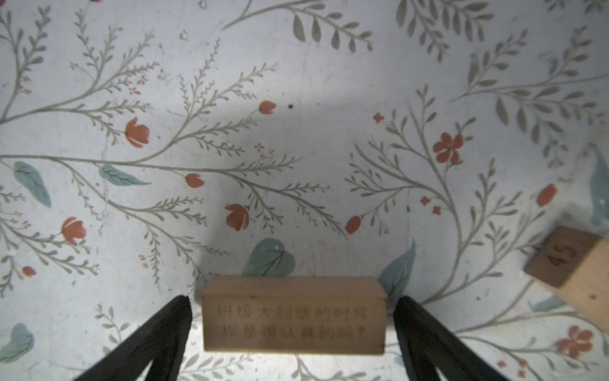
Estimate the straight-line distance from the gripper tips to the engraved tan wooden bar @ 307,315. In cm, please. Roughly is fine. Answer: 1 cm
